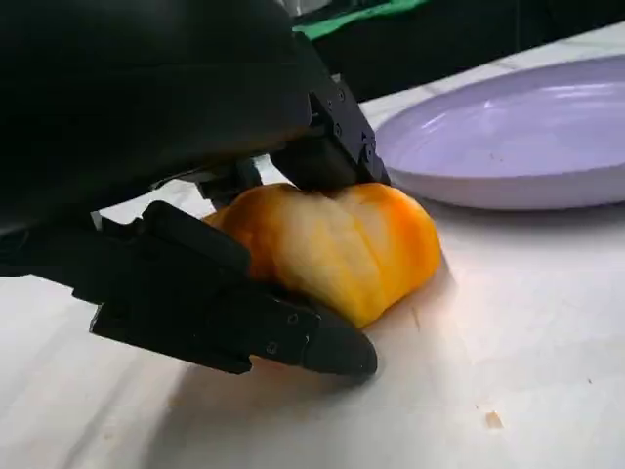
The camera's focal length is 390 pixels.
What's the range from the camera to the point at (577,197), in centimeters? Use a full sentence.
The point at (577,197) is at a depth of 15.1 cm.
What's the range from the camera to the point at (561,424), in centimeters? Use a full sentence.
The point at (561,424) is at a depth of 9.1 cm.
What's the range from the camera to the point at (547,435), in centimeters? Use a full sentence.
The point at (547,435) is at a depth of 9.0 cm.
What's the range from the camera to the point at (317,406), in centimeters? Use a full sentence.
The point at (317,406) is at a depth of 11.8 cm.
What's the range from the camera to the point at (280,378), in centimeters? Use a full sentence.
The point at (280,378) is at a depth of 13.3 cm.
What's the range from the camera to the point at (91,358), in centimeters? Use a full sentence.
The point at (91,358) is at a depth of 17.1 cm.
